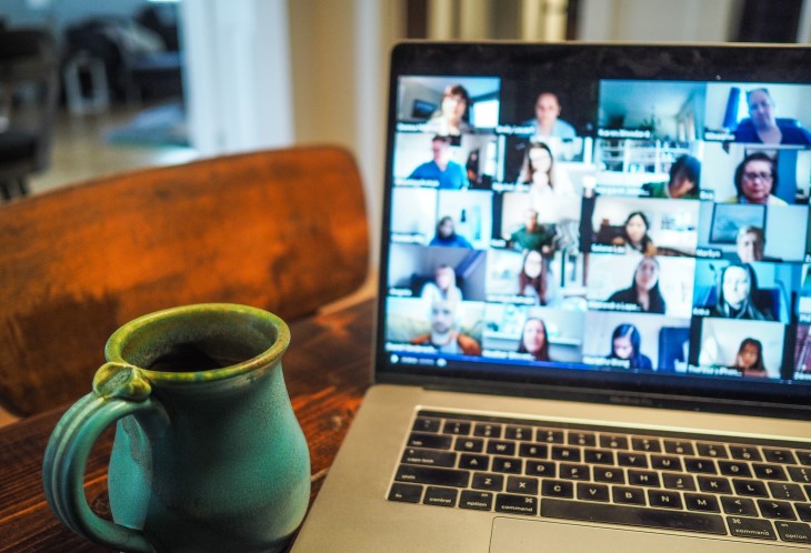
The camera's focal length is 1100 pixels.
The camera depth at the laptop key seen at 632,516 is 54.2 centimetres.
At its longest, the mug rim measures roughly 8.4 centimetres.
The span of the laptop key seen at 632,516 along its longest direction is 9.2 centimetres.
